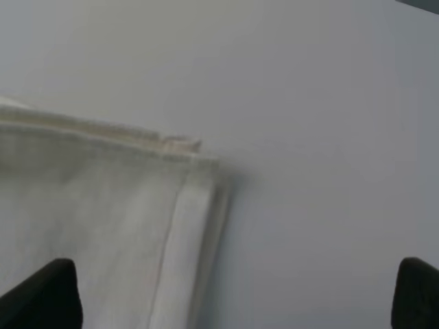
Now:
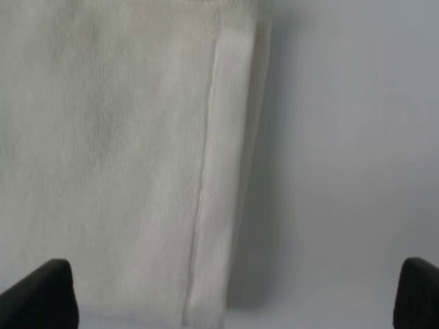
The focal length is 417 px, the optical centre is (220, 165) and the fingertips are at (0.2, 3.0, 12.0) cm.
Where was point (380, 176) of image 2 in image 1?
out of view
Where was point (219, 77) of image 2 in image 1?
[178, 225]
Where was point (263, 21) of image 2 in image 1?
[220, 184]
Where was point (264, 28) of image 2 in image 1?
[222, 190]
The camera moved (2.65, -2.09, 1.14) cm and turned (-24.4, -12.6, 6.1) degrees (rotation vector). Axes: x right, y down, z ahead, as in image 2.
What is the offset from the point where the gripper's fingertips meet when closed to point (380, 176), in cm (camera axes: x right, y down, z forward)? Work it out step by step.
Match in image 1: out of view, so can't triangulate
Depth ≈ 22.2 cm
Right of the camera = (x - centre x) · depth / focal length = (380 - 220) · 22.2 / 417 = 8.5 cm
Down from the camera = (y - centre y) · depth / focal length = (176 - 165) · 22.2 / 417 = 0.6 cm
Offset = (right, down, depth) - fingertips = (8.5, 0.6, 22.2) - (0.2, 3.0, 12.0) = (8.3, -2.4, 10.2) cm
Between the fingers? no
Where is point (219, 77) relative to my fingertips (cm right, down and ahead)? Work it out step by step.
Match in image 1: (178, 225)
Lens distortion: small
With the camera's turn undone = (178, 225) rotated by (24.4, 12.6, -6.1) degrees = (268, 42)
Disparity in x = 268 - 219 = 49 px
Pixels from centre = 268 - 220 = 48 px
Depth = (focal length · move right - pixels from centre · move ahead) / disparity = (417 · 2.65 - 48 · 1.14) / 49 = (1105.05 - 54.72) / 49 = 1050.33 / 49 = 21.4 cm
Right of the camera = (x - centre x) · depth / focal length = (219 - 220) · 21.4 / 417 = -0.1 cm
Down from the camera = (y - centre y) · depth / focal length = (77 - 165) · 21.4 / 417 = -4.5 cm
Offset = (right, down, depth) - fingertips = (-0.1, -4.5, 21.4) - (0.2, 3.0, 12.0) = (-0.3, -7.5, 9.4) cm
Between the fingers? no
